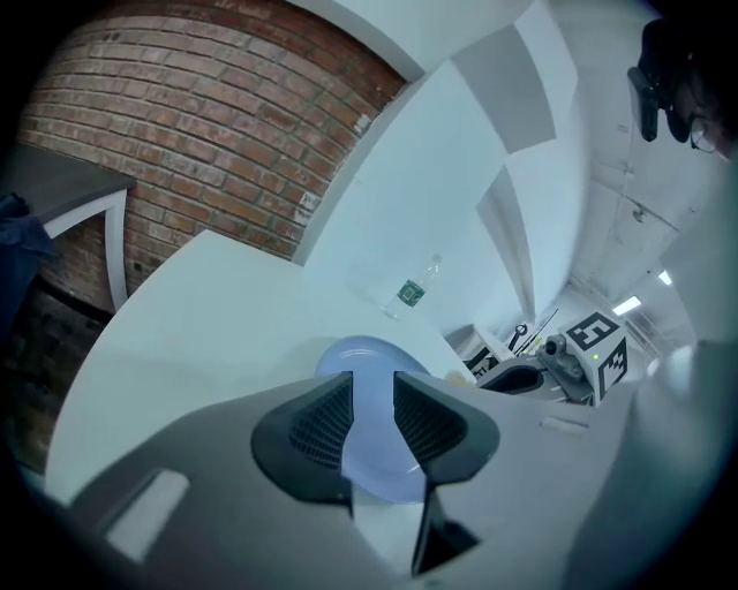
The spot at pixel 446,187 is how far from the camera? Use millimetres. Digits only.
454
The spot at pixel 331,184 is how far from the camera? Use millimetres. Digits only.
495
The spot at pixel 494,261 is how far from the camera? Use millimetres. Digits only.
1146
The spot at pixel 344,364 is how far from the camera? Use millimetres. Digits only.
242
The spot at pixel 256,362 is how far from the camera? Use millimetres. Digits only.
175
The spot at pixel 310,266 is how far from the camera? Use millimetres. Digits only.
452
